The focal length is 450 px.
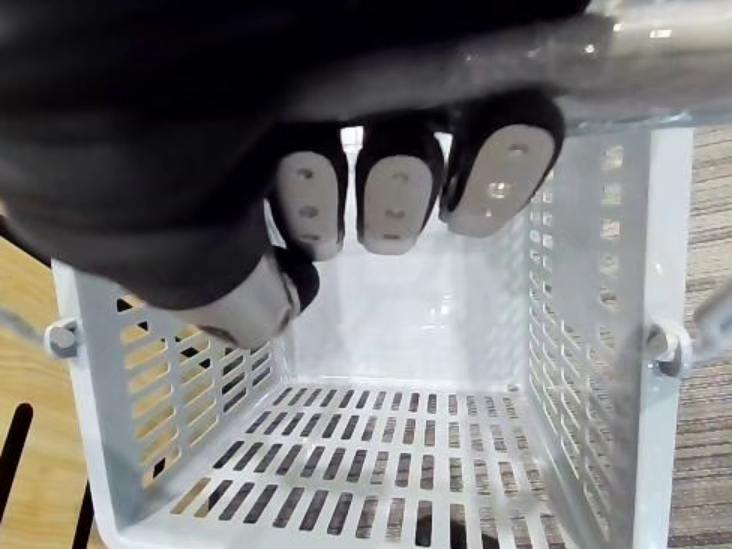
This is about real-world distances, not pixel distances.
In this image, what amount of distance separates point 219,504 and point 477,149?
0.863 ft

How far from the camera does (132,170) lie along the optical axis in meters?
0.053

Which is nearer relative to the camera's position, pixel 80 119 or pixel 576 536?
pixel 80 119

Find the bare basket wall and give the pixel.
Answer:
[594, 344]

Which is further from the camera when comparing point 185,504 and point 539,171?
point 185,504

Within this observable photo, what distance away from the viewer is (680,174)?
0.496 ft

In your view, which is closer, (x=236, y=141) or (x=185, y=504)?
(x=236, y=141)

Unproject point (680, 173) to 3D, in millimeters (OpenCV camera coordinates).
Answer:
(96, -31, 151)

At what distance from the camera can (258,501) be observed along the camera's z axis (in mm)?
266

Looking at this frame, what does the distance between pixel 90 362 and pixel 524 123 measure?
0.715 ft

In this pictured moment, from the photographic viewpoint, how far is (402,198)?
90mm

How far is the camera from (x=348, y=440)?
1.070ft

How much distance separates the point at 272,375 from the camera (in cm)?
39.7

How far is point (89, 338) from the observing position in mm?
206

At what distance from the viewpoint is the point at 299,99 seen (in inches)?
2.71

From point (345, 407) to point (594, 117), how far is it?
32.6cm

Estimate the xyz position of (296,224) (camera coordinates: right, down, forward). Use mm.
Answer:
(-15, -11, 97)
